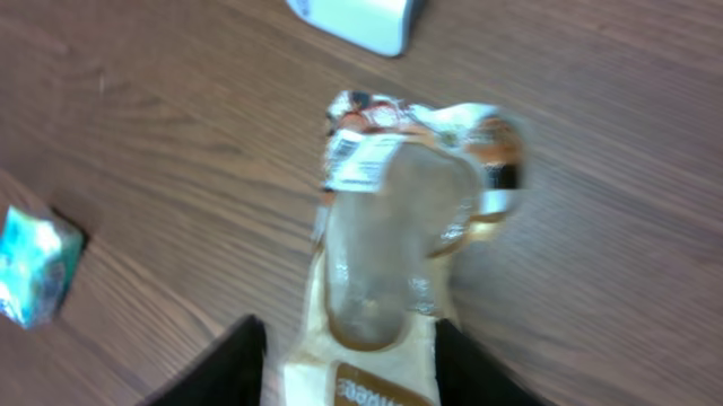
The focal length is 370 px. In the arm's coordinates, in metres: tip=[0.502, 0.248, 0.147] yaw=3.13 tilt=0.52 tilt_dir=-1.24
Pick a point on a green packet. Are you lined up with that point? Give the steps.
Green packet: pixel (41, 243)
Going straight down, the gripper lands at: (402, 266)
Offset right in the image ≈ -0.258 m
Offset up in the image ≈ 0.014 m
Image right, in the arm's axes = (cos(yaw), sin(yaw)) = (cos(3.13), sin(3.13)) = (-1.000, 0.012)
Image up, in the arm's axes = (-sin(yaw), cos(yaw)) = (-0.012, -1.000)
Move = offset right × image right + offset up × image up = -0.258 × (-1.000, 0.012) + 0.014 × (-0.012, -1.000) = (0.258, -0.017) m
New position = tip + move = (0.502, 0.248) + (0.258, -0.017) = (0.760, 0.231) m
Length of the move = √(0.258² + (-0.017)²) = 0.259 m
Lined up (within 0.02 m)? 0.259 ≥ 0.02, so no
